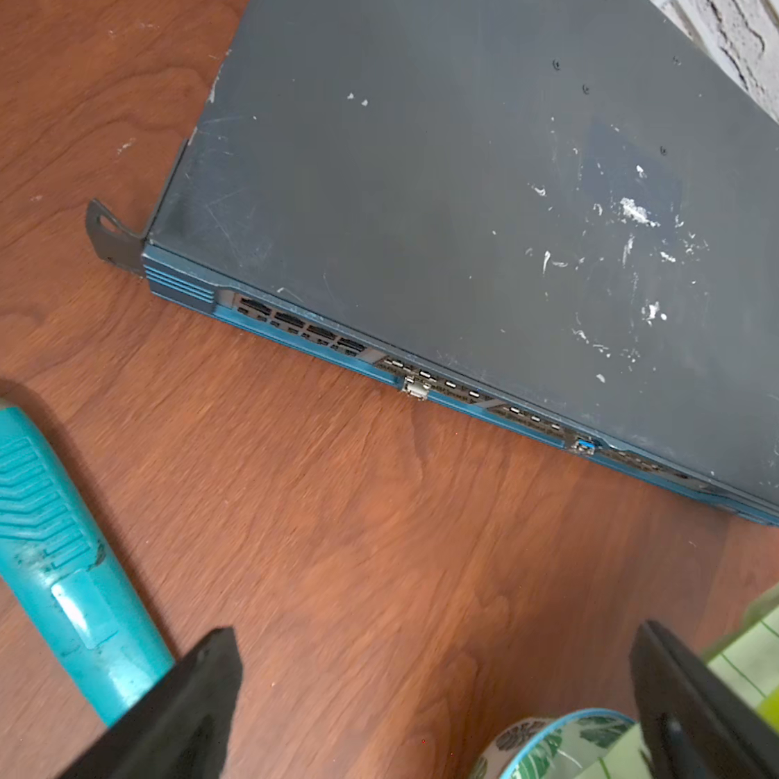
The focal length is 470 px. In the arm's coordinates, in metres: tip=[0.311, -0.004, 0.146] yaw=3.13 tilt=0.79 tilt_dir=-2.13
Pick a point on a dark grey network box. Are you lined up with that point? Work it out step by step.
Dark grey network box: pixel (480, 193)
Going straight down, the gripper lands at: (301, 545)
Gap right in the picture ~ 0.068 m
Gap up in the picture ~ 0.157 m
Picture right, in the arm's axes = (cos(yaw), sin(yaw)) = (cos(3.13), sin(3.13)) = (-1.000, 0.012)
Picture up, in the arm's axes = (-sin(yaw), cos(yaw)) = (-0.012, -1.000)
Move = gap right * picture right + gap up * picture up = 0.068 * (-1.000, 0.012) + 0.157 * (-0.012, -1.000) = (-0.070, -0.156) m
Goal = tip + move = (0.311, -0.004) + (-0.070, -0.156) = (0.241, -0.160) m
Length of the move = sqrt((-0.070)**2 + (-0.156)**2) = 0.171 m
Lined up (within 0.02 m)? 0.171 >= 0.02, so no
